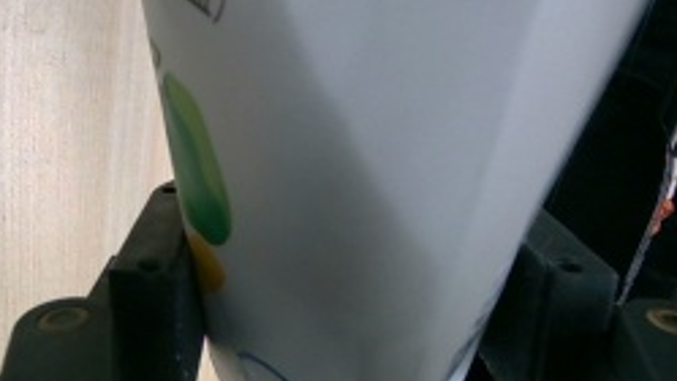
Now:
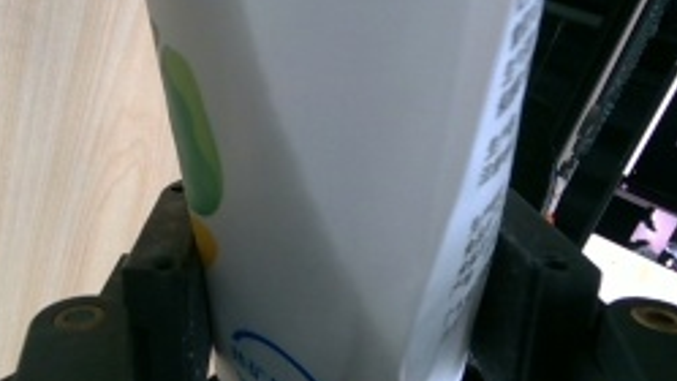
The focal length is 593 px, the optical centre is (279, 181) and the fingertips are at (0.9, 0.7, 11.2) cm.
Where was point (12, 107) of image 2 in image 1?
[103, 143]
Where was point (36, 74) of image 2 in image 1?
[123, 108]
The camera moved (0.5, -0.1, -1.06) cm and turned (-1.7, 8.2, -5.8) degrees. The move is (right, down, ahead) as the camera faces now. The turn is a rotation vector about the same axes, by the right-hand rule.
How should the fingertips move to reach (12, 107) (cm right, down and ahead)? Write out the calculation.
Match in image 1: (103, 143)
Lens distortion: small
Corrected for the turn = (103, 143) rotated by (1.7, -8.2, 5.8) degrees = (11, 100)
Disparity in y = 100 − 107 = -7 px, too small to triangulate
Estimated depth ≈ 21.6 cm
Right of the camera = (x − centre x) × depth ÷ focal length = (12 − 279) × 21.6 ÷ 593 = -9.7 cm
Down from the camera = (y − centre y) × depth ÷ focal length = (107 − 181) × 21.6 ÷ 593 = -2.7 cm
From the fingertips = (right, down, depth) − fingertips = (-9.7, -2.7, 21.6) − (0.9, 0.7, 11.2) = (-10.6, -3.4, 10.4) cm
Would closing now pinch that exact spot? no
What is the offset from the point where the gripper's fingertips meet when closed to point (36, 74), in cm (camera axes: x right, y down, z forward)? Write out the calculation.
Match in image 1: (123, 108)
Lens distortion: small
Corrected for the turn = (123, 108) rotated by (1.7, -8.2, 5.8) degrees = (37, 65)
Disparity in y = 65 − 74 = -9 px, too small to triangulate
Estimated depth ≈ 21.8 cm
Right of the camera = (x − centre x) × depth ÷ focal length = (36 − 279) × 21.8 ÷ 593 = -8.9 cm
Down from the camera = (y − centre y) × depth ÷ focal length = (74 − 181) × 21.8 ÷ 593 = -3.9 cm
From the fingertips = (right, down, depth) − fingertips = (-8.9, -3.9, 21.8) − (0.9, 0.7, 11.2) = (-9.8, -4.6, 10.6) cm
Would closing now pinch that exact spot? no
